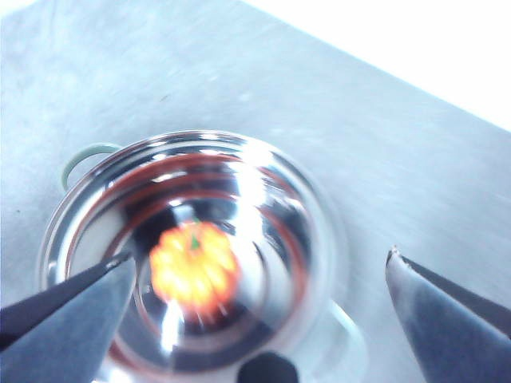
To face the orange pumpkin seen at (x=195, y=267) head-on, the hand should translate 5.6 centimetres to the left and 10.0 centimetres down.
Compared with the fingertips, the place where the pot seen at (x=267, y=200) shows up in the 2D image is higher.
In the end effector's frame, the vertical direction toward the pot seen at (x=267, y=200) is down.
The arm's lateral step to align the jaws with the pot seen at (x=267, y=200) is 0.7 centimetres to the right.
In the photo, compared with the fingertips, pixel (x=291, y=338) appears lower.
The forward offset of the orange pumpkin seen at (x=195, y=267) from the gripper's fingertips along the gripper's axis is 14.7 centimetres.
